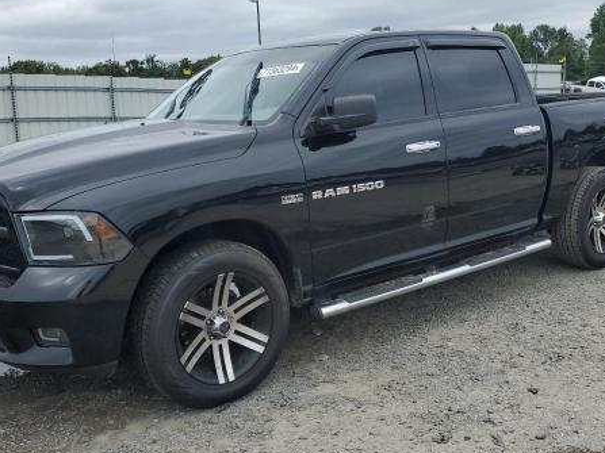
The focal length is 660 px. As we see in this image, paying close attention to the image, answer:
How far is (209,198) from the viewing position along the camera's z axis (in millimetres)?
3188

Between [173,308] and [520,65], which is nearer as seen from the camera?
[173,308]

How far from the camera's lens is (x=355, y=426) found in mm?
3141

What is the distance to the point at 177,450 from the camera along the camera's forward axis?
118 inches

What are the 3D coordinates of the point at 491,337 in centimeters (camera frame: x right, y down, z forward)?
(118, 69, 417)

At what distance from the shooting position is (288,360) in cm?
392

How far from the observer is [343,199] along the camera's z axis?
3664mm

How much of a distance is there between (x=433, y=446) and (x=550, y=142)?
2.78 meters

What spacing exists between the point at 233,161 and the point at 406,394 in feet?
4.89

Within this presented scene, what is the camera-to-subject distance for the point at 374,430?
3.10 m

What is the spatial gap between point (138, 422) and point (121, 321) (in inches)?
22.6

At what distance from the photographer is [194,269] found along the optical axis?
3.13m

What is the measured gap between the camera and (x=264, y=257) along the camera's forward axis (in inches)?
134

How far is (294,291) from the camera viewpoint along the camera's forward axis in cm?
364

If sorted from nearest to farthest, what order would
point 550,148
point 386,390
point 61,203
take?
1. point 61,203
2. point 386,390
3. point 550,148

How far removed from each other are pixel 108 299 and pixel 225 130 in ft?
3.81

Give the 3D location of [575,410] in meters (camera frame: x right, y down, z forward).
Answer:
(1.31, 0.88, 3.23)

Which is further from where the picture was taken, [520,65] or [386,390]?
[520,65]

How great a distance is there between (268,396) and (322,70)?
1.84 metres

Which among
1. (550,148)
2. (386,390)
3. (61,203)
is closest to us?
(61,203)

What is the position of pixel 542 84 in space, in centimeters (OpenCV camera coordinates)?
(1151, -685, 3181)

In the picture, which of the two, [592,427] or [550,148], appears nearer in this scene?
[592,427]

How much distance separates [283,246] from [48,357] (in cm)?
129
